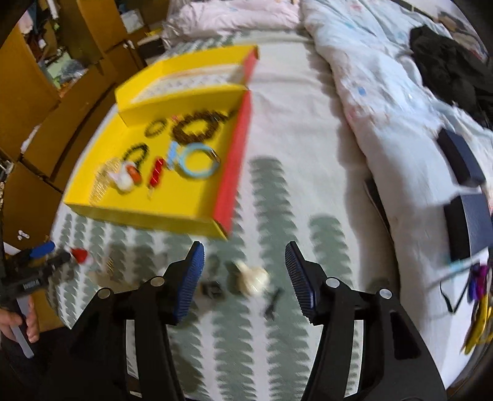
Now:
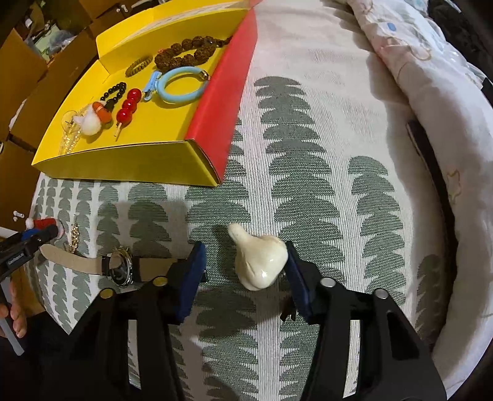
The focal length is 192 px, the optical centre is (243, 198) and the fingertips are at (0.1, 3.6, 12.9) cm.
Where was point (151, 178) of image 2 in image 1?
[179, 230]
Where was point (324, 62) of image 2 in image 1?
[302, 136]
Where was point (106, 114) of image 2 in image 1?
[138, 176]
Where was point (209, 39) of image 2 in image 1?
[215, 115]
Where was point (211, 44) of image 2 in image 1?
[217, 122]
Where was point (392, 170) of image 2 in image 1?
[345, 222]
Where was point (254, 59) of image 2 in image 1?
[250, 139]
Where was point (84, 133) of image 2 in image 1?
[119, 188]
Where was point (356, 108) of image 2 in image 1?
[322, 177]
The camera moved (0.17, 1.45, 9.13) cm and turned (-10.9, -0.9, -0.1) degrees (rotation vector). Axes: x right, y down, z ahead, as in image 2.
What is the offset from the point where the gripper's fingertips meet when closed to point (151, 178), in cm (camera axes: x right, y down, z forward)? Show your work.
Match in image 1: (179, 230)
Lens distortion: too large to triangulate
Depth by eye ≈ 13.9 cm
Right of the camera ≈ -7.3 cm
Down from the camera ≈ -1.6 cm
Offset = (right, down, depth) − fingertips = (-7.3, -1.6, 13.9) − (0.1, 3.6, 12.9) = (-7.4, -5.2, 1.0) cm
If I closed now, would that point be between the fingertips? no
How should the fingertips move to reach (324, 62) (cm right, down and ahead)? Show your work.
Match in image 1: (302, 136)
Lens distortion: too large to triangulate
Depth by eye ≈ 17.7 cm
Right of the camera ≈ 10.1 cm
Down from the camera ≈ -16.8 cm
Offset = (right, down, depth) − fingertips = (10.1, -16.8, 17.7) − (0.1, 3.6, 12.9) = (10.0, -20.4, 4.8) cm
If I closed now, would that point be between the fingertips? no
